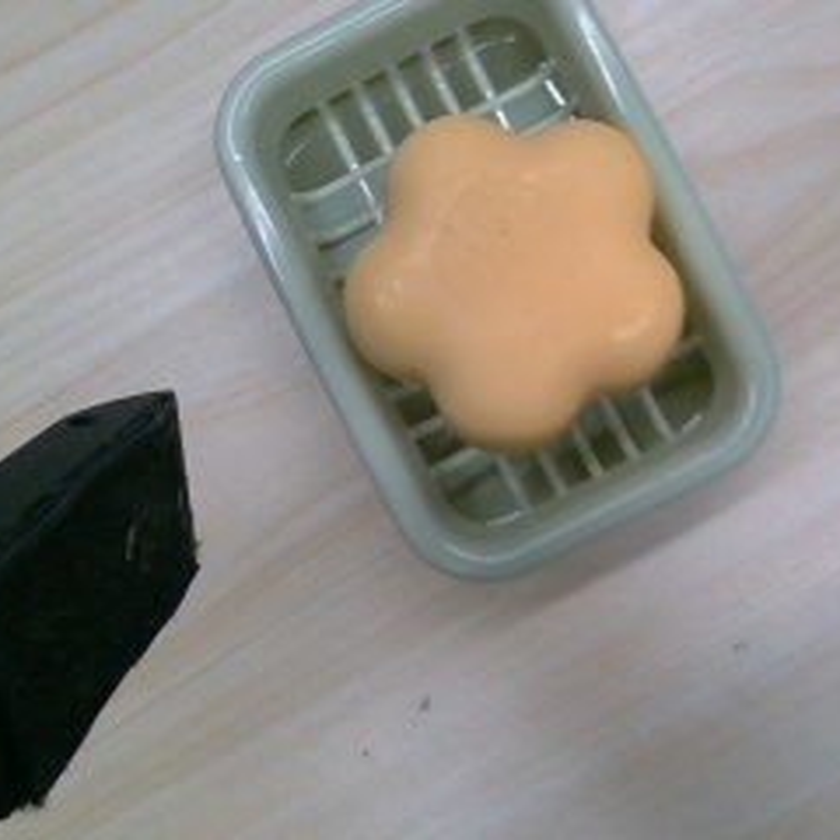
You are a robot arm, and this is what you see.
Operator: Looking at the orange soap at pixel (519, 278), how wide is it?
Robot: 6 centimetres.
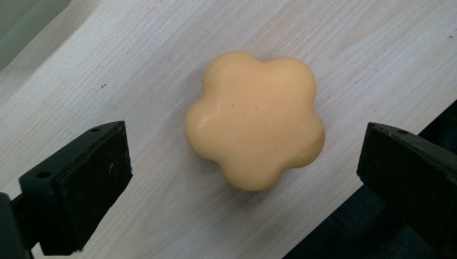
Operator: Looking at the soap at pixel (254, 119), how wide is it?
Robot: 6 centimetres.
